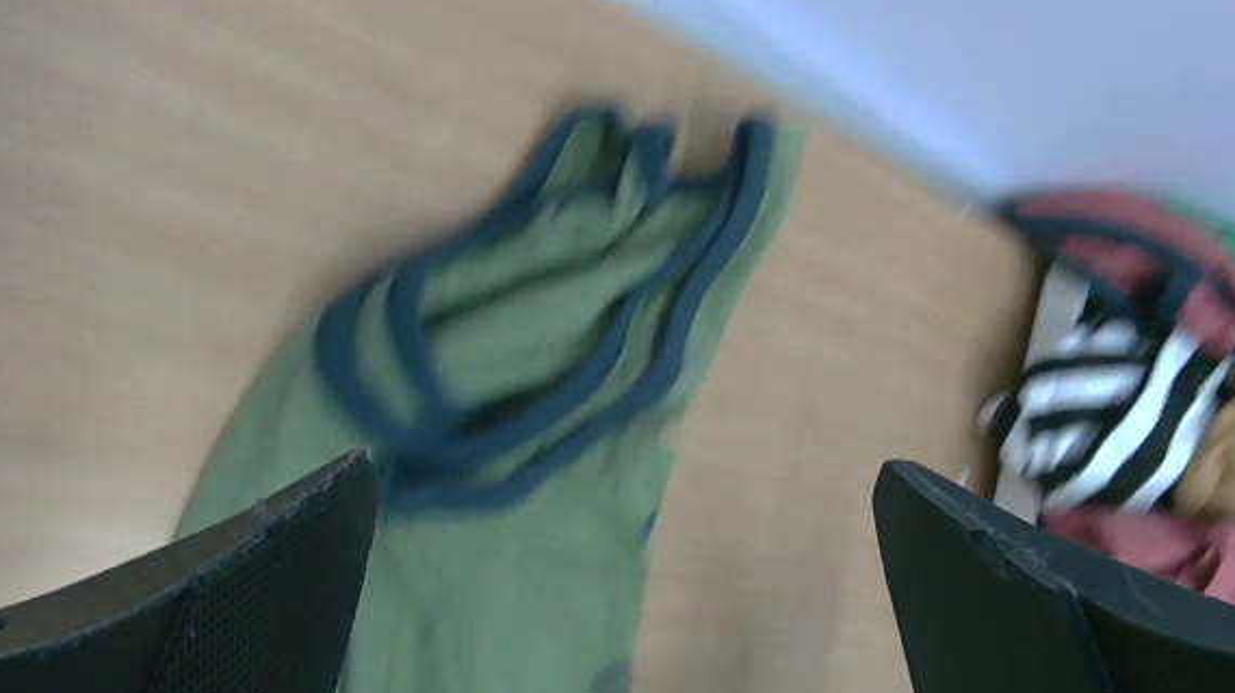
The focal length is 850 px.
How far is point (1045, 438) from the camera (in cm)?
56.7
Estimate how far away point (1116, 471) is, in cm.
55.7
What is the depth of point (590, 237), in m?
0.421
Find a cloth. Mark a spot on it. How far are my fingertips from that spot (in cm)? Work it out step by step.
Where the fingertips would meet: at (632, 468), depth ≈ 14.9 cm
Cloth: at (1106, 419), depth ≈ 56.7 cm
Ahead = object depth - fingertip depth = 56.7 - 14.9 = 41.8 cm
Right of the fingertips ≈ 30.8 cm
Down from the fingertips ≈ 1.9 cm
Total distance = sqrt(ahead^2 + right^2 + down^2) = sqrt(41.8^2 + 30.8^2 + 1.9^2) = 52.0 cm
